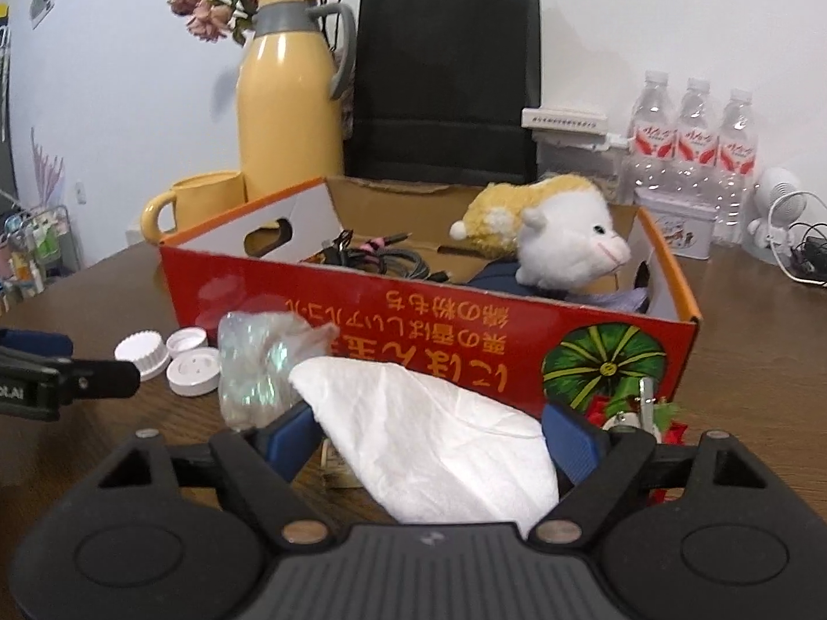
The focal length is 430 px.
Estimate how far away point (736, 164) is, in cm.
44.7
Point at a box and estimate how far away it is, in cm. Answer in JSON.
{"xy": [502, 347], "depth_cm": 19.8}
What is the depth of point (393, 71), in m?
0.53
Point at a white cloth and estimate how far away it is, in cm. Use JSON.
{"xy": [437, 452], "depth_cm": 11.6}
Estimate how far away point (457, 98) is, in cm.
51.1
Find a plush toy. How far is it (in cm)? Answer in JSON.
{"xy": [489, 227], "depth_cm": 29.2}
